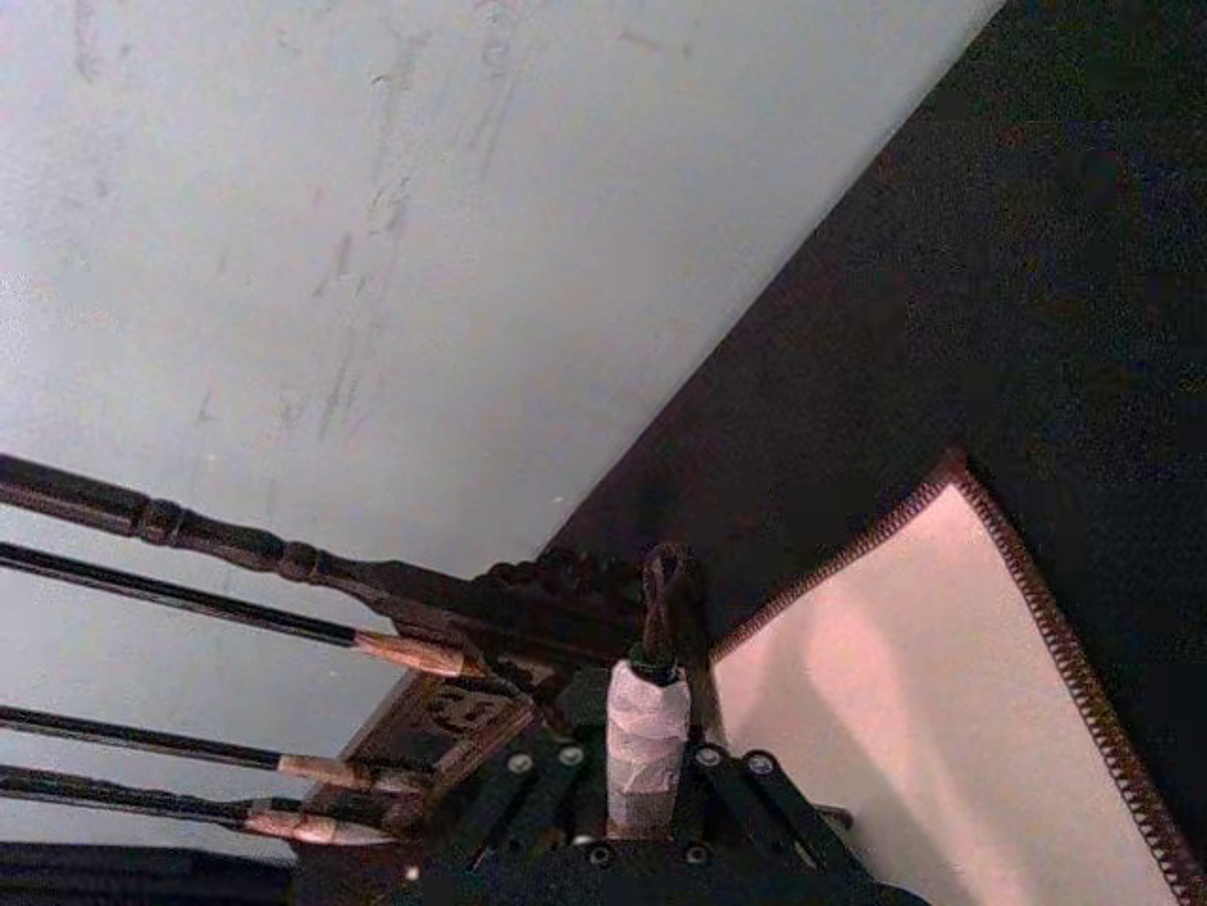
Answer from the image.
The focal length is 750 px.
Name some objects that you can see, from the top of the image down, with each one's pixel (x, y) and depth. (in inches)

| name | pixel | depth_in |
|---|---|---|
| calligraphy brush | [421, 650] | 9.9 |
| white felt mat | [917, 687] | 8.3 |
| calligraphy brush | [338, 772] | 12.9 |
| calligraphy brush | [280, 818] | 14.9 |

